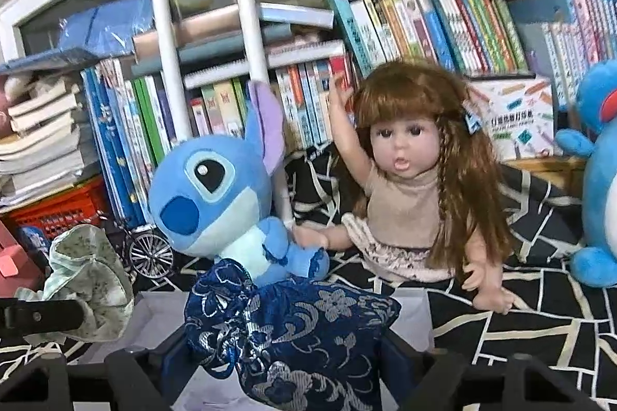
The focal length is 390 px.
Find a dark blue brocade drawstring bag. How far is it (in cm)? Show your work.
Pixel: (300, 341)
Endpoints: (185, 313), (378, 368)
Size in the image = sqrt((378 - 185)^2 + (368 - 313)^2) = 201 px
Actual size: about 7.5 cm
Distance from the camera = focal length * actual size / size in the image = 390 * 7.5 / 201 = 14.6 cm
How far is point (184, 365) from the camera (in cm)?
12.7
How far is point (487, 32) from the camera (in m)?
0.396
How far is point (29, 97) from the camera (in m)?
0.506
